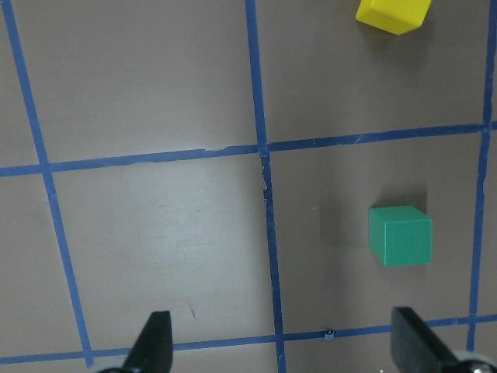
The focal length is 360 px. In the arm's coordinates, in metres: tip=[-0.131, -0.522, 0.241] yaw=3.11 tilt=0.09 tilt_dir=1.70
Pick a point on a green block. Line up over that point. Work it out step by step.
Green block: pixel (401, 231)
Spot straight below the gripper: (259, 195)
Offset right in the picture ≈ 0.140 m
Offset up in the picture ≈ -0.030 m
Picture right, in the arm's axes = (cos(yaw), sin(yaw)) = (cos(3.11), sin(3.11)) = (-1.000, 0.032)
Picture up, in the arm's axes = (-sin(yaw), cos(yaw)) = (-0.032, -1.000)
Move = offset right * picture right + offset up * picture up = 0.140 * (-1.000, 0.032) + (-0.030) * (-0.032, -1.000) = (-0.139, 0.034) m
Goal = tip + move = (-0.131, -0.522) + (-0.139, 0.034) = (-0.270, -0.488) m
Length of the move = sqrt((-0.139)^2 + 0.034^2) = 0.143 m
Lined up already (within 0.02 m)? 0.143 >= 0.02, so no
